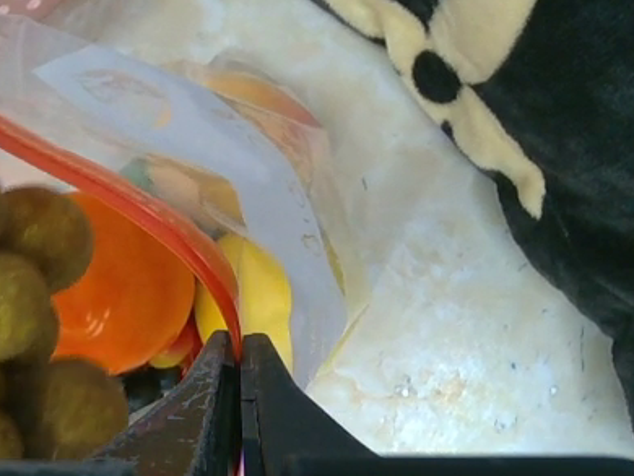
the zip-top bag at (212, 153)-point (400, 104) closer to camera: zip-top bag at (212, 153)
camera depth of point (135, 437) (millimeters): 82
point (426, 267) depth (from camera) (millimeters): 369
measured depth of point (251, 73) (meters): 0.369
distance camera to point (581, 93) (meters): 0.256
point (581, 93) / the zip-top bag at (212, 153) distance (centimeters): 15.6
